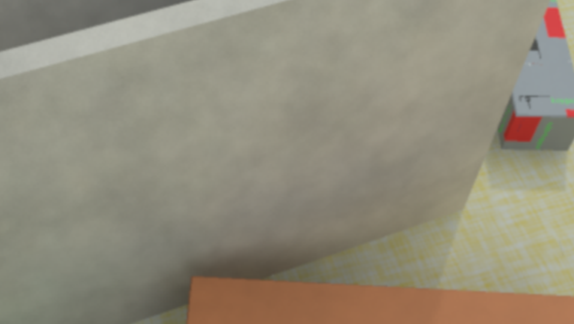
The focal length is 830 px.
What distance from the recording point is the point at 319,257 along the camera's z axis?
1.628ft

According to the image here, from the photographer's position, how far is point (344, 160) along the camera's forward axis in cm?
41.9

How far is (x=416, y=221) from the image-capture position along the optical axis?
1.673 feet

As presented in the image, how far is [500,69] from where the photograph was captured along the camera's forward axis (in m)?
0.409

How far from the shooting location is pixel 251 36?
319mm

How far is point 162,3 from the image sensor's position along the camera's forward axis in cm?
54.6

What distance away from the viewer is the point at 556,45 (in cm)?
55.8
